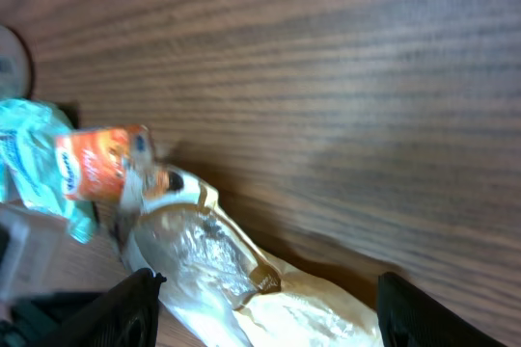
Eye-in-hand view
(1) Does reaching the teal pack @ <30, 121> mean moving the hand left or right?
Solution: left
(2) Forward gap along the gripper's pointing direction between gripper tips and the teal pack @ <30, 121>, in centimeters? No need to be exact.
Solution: 16
